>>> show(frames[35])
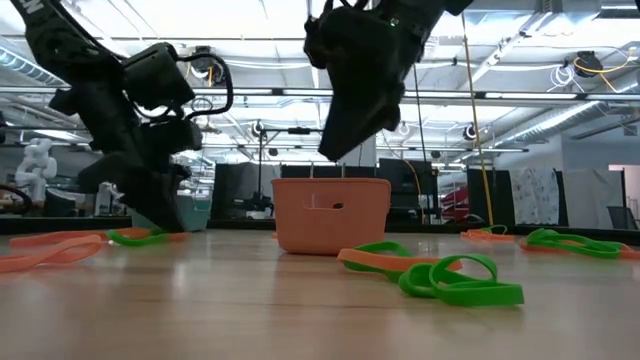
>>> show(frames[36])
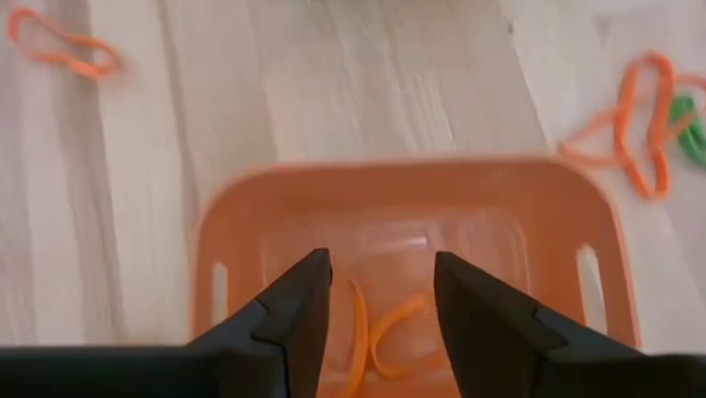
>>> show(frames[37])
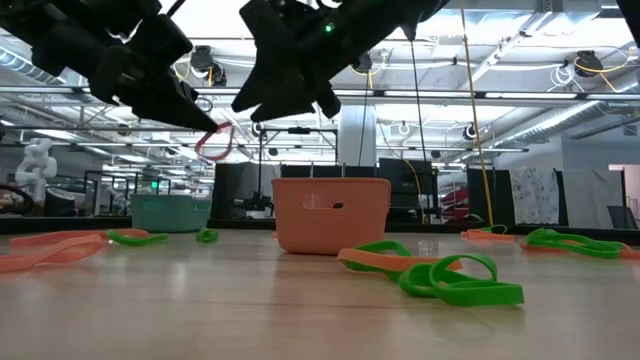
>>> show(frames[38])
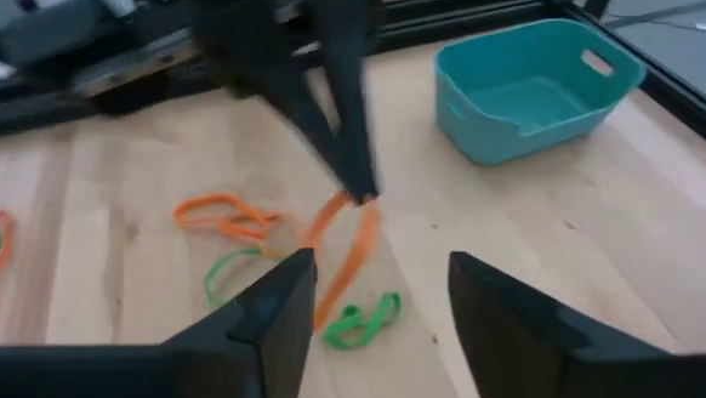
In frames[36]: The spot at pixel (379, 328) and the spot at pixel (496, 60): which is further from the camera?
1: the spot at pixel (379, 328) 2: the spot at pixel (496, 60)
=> 2
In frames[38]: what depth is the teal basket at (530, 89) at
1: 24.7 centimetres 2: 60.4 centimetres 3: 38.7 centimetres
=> 3
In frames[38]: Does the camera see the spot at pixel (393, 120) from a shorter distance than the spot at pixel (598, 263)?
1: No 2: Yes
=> 1
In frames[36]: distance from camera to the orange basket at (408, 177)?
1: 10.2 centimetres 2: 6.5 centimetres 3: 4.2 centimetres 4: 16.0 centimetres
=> 4
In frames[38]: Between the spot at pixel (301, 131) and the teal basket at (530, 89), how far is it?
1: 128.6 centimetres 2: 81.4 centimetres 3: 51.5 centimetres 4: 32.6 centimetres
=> 4
